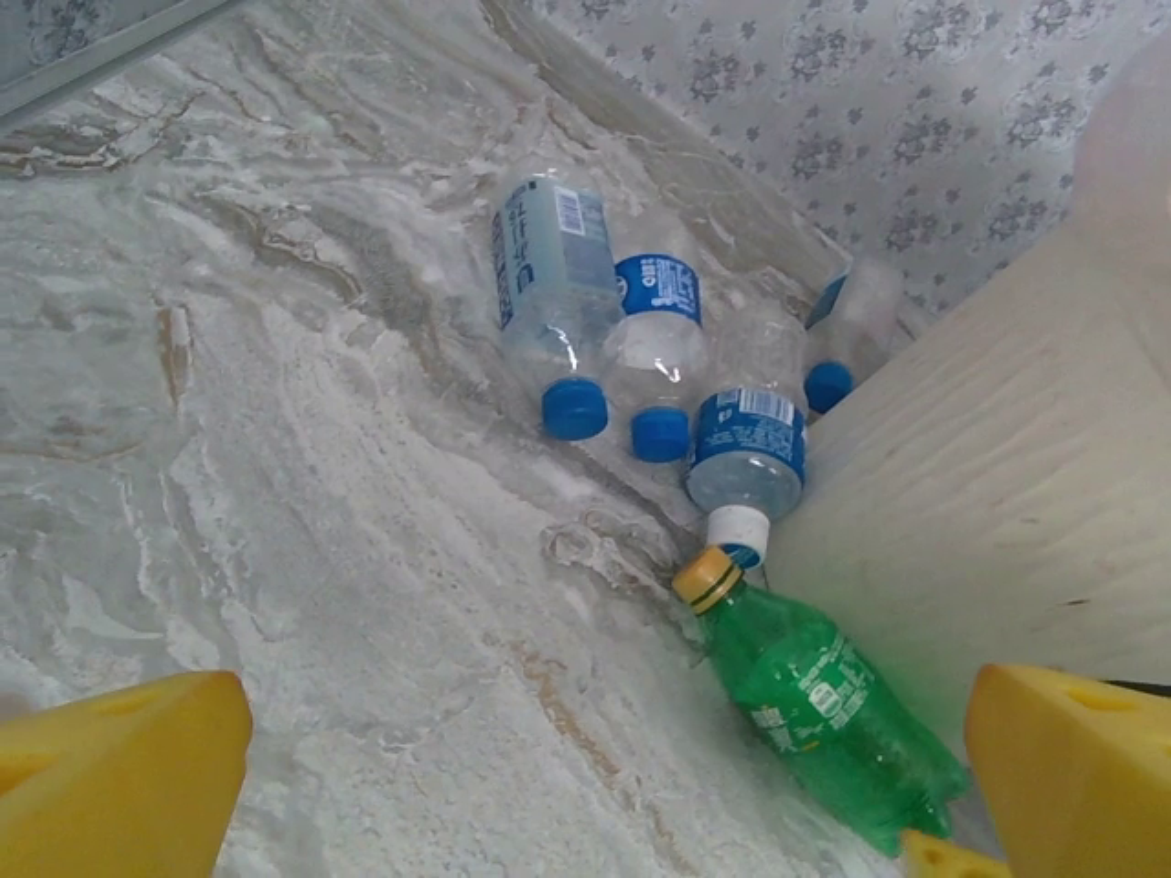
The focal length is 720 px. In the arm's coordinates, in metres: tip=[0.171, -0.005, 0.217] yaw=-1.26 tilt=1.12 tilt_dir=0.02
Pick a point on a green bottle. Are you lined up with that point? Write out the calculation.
Green bottle: at (818, 703)
Spot straight below the gripper: (301, 837)
Gap right in the image ≈ 0.196 m
Gap up in the image ≈ 0.057 m
Image right, in the arm's axes = (cos(yaw), sin(yaw)) = (cos(-1.26), sin(-1.26)) = (0.306, -0.952)
Image up, in the arm's axes = (-sin(yaw), cos(yaw)) = (0.952, 0.306)
Move = gap right × image right + gap up × image up = 0.196 × (0.306, -0.952) + 0.057 × (0.952, 0.306) = (0.114, -0.169) m
Target = tip + move = (0.171, -0.005) + (0.114, -0.169) = (0.285, -0.174) m
Length of the move = √(0.114² + (-0.169)²) = 0.204 m
Lined up (within 0.02 m)? 0.204 ≥ 0.02, so no
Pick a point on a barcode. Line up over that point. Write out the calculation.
Barcode: at (762, 403)
Spot straight below the gripper: (301, 837)
Gap right in the image ≈ 0.179 m
Gap up in the image ≈ 0.208 m
Image right, in the arm's axes = (cos(yaw), sin(yaw)) = (cos(-1.26), sin(-1.26)) = (0.306, -0.952)
Image up, in the arm's axes = (-sin(yaw), cos(yaw)) = (0.952, 0.306)
Move = gap right × image right + gap up × image up = 0.179 × (0.306, -0.952) + 0.208 × (0.952, 0.306) = (0.253, -0.107) m
Target = tip + move = (0.171, -0.005) + (0.253, -0.107) = (0.424, -0.112) m
Length of the move = √(0.253² + (-0.107)²) = 0.275 m
Already lined up (within 0.02 m)? 0.275 ≥ 0.02, so no
